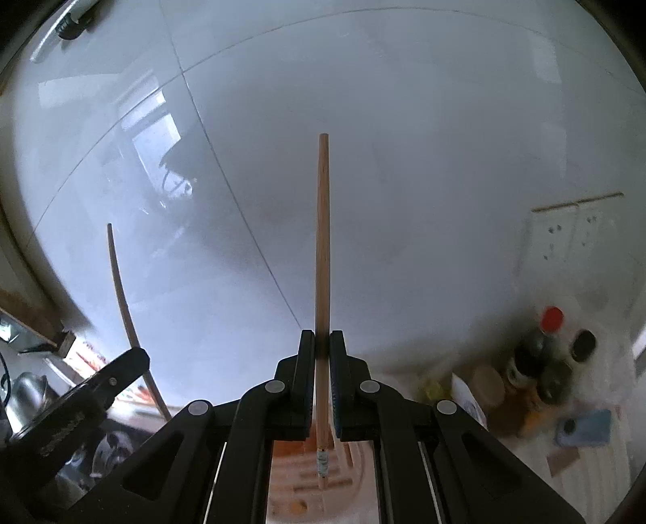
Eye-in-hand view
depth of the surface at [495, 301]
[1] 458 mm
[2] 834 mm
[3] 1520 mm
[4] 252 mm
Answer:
4
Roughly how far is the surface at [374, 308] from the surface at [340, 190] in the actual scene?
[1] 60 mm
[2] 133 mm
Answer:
2
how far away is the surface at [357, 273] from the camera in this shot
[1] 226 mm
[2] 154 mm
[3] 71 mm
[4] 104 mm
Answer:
1
